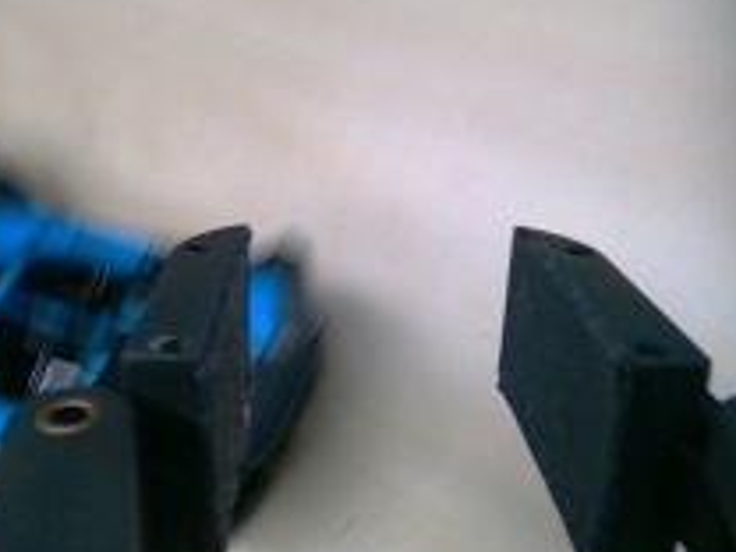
1. Along the viewing direction, how far away is the car at <65, 320>?
A) 2.3 inches
B) 7.8 inches
C) 14.3 inches
D) 4.2 inches
B
2. Along the viewing direction, how far away is point <383, 309>?
A) 7.6 inches
B) 29.8 inches
C) 15.0 inches
A
3. Along the viewing direction, how far away is point <192, 217>?
A) 18.9 inches
B) 40.1 inches
C) 8.9 inches
D) 84.8 inches
C
4. Along the viewing direction, how far away is point <674, 532>?
A) 3.0 inches
B) 5.8 inches
C) 1.6 inches
D) 11.2 inches
A
5. Along the viewing direction, how far away is point <168, 490>?
A) 4.7 inches
B) 2.9 inches
B
6. Along the viewing direction, how far away is point <493, 479>?
A) 17.8 inches
B) 6.5 inches
C) 10.8 inches
B
7. Work out how far point <263, 153> is from the camera's viewpoint.
A) 9.1 inches
B) 4.3 inches
A
8. What distance is there between point <383, 309> and the car at <65, 320>?
A) 6.2 inches
B) 1.7 inches
C) 11.7 inches
D) 3.3 inches
D
